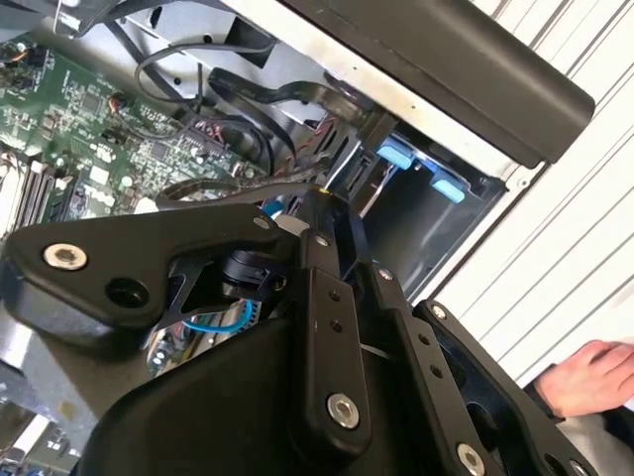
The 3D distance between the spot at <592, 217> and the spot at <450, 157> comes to 26.6 centimetres.
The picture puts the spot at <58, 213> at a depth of 33.5 centimetres.
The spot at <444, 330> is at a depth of 11.1 centimetres.
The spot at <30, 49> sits 28.4 centimetres from the camera.
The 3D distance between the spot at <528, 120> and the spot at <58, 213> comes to 35.6 centimetres.
